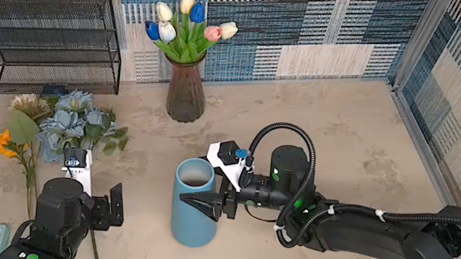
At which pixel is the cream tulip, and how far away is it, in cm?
(163, 12), 97.0 cm
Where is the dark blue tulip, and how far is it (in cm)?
(197, 12), 94.9 cm
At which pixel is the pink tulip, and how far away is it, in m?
(212, 33), 0.924 m
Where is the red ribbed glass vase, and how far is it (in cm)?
(187, 86), 106.0 cm
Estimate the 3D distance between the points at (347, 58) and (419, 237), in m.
0.836
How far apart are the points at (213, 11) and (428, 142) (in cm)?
67.7
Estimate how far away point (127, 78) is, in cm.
126.1
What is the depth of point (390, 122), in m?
1.157
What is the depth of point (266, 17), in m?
1.125
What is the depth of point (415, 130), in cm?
120.4
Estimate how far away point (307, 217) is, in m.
0.684
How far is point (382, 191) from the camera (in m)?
1.025
